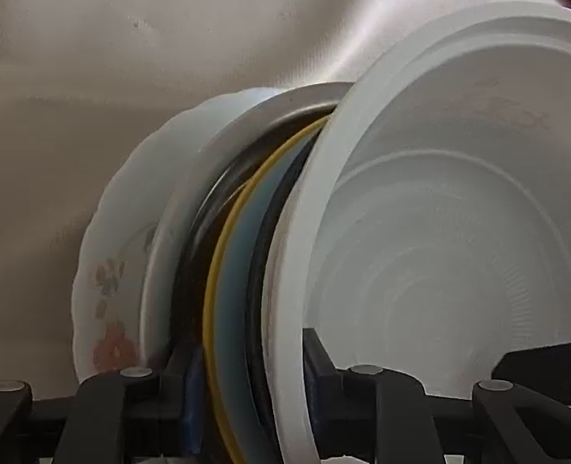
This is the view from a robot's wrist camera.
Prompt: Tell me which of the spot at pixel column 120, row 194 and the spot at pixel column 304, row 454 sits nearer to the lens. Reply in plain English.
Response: The spot at pixel column 304, row 454, by the look of it.

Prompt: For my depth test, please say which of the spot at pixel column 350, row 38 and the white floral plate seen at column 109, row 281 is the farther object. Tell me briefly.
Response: the spot at pixel column 350, row 38

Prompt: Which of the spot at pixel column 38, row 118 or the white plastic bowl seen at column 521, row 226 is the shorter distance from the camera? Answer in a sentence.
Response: The white plastic bowl seen at column 521, row 226 is closest.

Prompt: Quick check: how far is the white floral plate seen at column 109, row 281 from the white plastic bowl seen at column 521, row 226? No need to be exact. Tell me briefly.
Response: approx 0.13 m

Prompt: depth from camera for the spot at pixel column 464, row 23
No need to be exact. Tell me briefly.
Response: 0.12 m from the camera.

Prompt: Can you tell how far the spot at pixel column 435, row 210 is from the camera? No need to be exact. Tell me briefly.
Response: Roughly 0.16 m.

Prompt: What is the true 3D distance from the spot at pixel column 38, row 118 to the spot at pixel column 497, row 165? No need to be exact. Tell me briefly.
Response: About 0.18 m apart.

